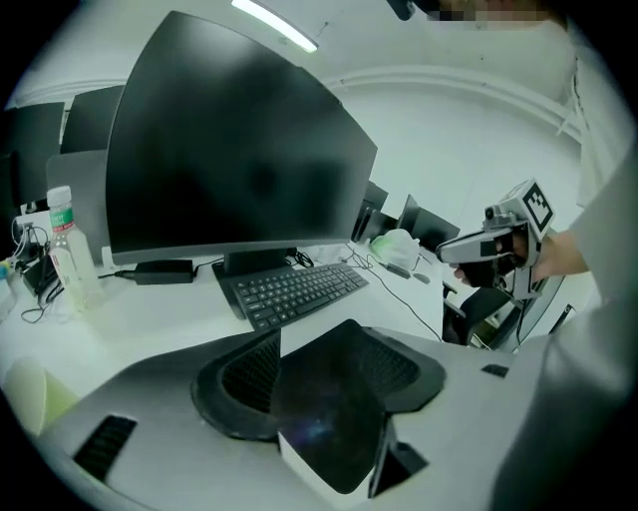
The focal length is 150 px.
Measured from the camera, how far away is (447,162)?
1.249 meters

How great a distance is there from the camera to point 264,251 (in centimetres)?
36.5

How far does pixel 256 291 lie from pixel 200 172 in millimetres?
225

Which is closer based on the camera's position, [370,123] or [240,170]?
[240,170]

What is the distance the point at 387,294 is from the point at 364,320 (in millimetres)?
204

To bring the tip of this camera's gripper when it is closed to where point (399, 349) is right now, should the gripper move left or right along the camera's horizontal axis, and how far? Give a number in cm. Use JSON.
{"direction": "right", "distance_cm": 2.9}

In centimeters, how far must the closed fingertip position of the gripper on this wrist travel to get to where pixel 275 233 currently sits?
20.7

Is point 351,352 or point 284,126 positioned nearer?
point 284,126

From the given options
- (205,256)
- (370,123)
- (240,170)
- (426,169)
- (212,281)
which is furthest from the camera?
(370,123)

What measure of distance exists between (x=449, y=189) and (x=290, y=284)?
6.452ft

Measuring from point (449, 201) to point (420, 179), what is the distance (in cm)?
42.7

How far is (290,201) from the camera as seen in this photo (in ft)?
0.864

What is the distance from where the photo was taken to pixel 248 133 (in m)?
0.159

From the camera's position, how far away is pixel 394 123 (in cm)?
152.7

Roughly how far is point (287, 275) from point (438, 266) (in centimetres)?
172.7

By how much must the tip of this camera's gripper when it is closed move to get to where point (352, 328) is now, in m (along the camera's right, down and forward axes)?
(0.062, 0.108, 0.198)

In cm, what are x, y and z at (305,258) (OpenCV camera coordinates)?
(-5.5, 1.3, 55.3)

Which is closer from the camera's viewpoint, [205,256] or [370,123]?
[205,256]

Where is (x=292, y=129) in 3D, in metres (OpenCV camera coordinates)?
(-0.045, -0.203, 0.197)

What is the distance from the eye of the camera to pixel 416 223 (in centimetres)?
135.9

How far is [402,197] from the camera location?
5.490 feet

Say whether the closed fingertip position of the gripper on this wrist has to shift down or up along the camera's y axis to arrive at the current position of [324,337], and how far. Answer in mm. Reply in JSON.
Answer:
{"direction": "down", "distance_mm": 105}

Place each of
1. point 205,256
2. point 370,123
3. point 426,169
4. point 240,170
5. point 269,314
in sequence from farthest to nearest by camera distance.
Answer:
point 370,123
point 426,169
point 205,256
point 269,314
point 240,170

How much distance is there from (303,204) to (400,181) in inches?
75.27

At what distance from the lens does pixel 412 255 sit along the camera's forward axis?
2.547ft

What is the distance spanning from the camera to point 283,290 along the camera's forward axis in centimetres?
31.6

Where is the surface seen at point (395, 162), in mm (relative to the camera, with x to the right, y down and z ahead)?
(967, -1209, 1645)
